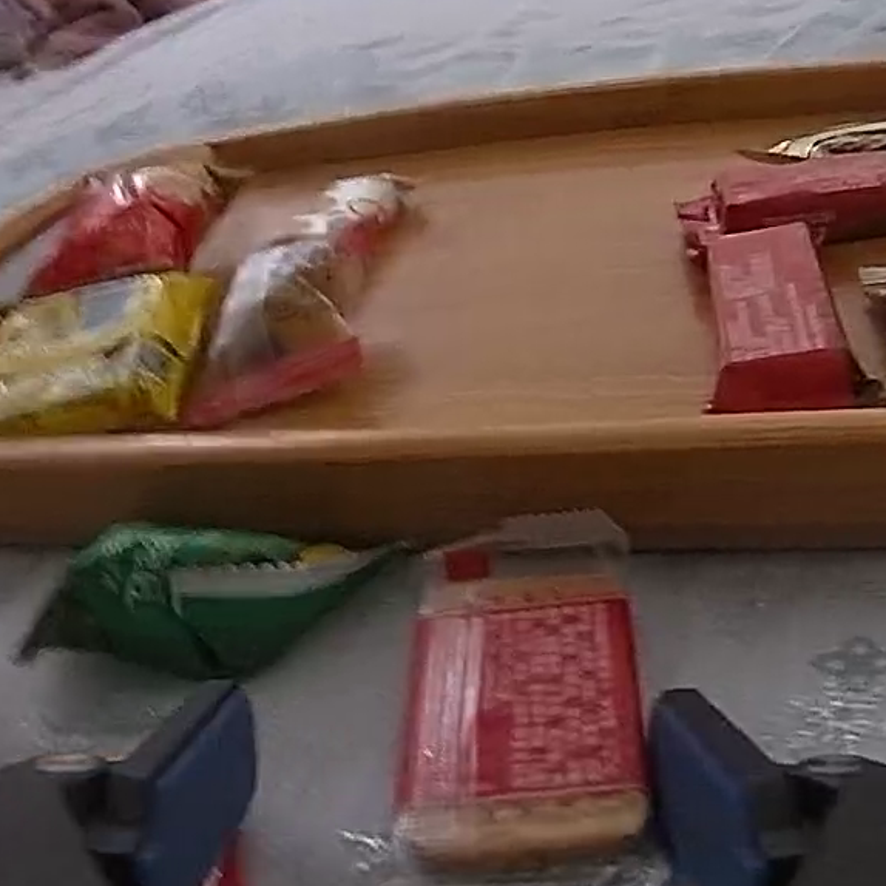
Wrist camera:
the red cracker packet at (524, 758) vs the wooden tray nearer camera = the red cracker packet
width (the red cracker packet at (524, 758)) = 1.3 inches
